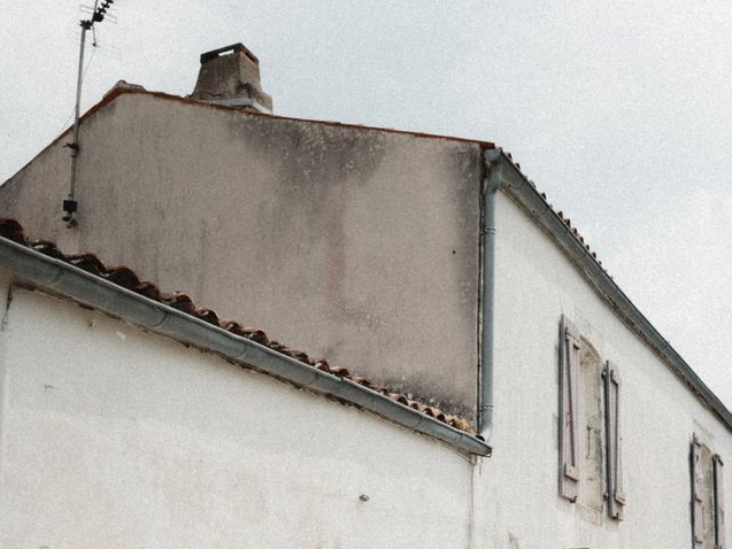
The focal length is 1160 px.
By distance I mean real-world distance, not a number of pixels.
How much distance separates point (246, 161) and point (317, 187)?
863 millimetres

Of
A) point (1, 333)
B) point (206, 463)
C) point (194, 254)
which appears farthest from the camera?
point (194, 254)

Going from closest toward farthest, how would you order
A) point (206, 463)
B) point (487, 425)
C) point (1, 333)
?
point (1, 333)
point (206, 463)
point (487, 425)

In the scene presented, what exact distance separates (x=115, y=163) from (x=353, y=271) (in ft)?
11.0

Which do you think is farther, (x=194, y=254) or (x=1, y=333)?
(x=194, y=254)

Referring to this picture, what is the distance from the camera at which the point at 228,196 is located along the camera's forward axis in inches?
409

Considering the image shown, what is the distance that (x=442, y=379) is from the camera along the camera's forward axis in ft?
29.4

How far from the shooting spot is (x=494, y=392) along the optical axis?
909 centimetres

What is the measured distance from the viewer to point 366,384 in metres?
7.26

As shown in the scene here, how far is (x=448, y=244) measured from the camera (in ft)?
30.5

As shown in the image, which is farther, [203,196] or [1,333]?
[203,196]

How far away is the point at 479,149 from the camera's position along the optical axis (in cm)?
934

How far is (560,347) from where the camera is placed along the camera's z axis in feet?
35.5

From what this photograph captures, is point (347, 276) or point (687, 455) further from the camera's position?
point (687, 455)

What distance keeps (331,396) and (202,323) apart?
5.13 feet

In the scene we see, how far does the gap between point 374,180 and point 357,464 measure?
3.18 meters

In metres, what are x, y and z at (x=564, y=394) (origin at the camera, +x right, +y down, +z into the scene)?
(1.83, 1.11, 10.72)

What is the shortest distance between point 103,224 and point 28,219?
4.33 ft

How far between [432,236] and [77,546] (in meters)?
5.01

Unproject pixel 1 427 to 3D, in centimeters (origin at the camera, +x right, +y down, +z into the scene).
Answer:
(-144, 61, 460)

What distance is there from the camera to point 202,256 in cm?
1044

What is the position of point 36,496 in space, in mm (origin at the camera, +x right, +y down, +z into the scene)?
(-1329, 896, 4687)

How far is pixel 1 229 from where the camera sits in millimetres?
4531
